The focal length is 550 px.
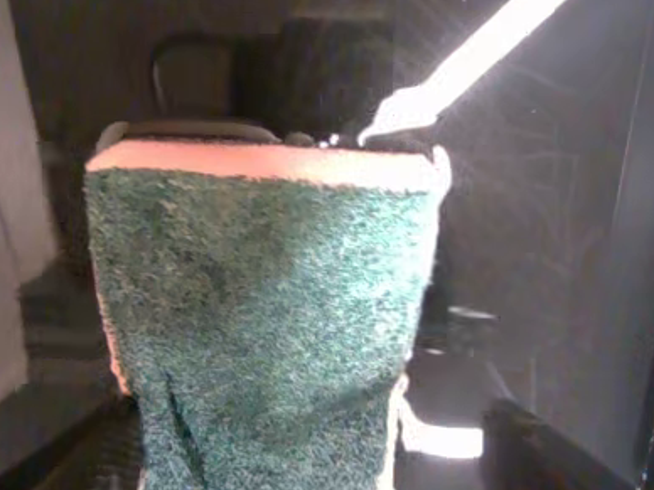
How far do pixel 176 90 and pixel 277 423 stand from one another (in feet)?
0.21

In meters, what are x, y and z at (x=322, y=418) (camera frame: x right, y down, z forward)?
(-0.001, 0.028, 0.090)

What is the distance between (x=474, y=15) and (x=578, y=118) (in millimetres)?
28

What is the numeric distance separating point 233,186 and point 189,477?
5.1 cm

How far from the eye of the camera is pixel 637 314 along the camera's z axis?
11.6cm

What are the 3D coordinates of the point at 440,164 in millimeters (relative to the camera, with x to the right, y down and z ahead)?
(22, -16, 106)

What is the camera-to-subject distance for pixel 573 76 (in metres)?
0.10

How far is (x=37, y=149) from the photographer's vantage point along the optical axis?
0.10 metres

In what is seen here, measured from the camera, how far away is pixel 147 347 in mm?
85

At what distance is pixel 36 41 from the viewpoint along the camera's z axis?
99mm

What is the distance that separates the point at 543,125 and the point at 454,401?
6.2 centimetres

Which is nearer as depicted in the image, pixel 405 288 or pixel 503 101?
pixel 405 288

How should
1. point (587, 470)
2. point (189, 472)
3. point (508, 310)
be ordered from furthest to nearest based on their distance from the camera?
1. point (508, 310)
2. point (189, 472)
3. point (587, 470)

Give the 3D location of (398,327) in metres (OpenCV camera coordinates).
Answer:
(0.011, 0.013, 0.084)

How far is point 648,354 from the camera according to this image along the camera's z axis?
4.67 inches

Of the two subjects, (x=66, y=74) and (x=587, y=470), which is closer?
(x=587, y=470)

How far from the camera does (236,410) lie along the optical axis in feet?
0.29

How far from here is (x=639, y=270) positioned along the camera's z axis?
11.3 centimetres

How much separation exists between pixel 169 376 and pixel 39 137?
0.181 feet

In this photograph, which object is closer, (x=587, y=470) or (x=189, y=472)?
(x=587, y=470)

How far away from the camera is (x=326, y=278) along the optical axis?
0.08 m

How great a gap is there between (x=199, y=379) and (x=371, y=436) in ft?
0.10

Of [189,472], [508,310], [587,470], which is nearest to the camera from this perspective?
[587,470]
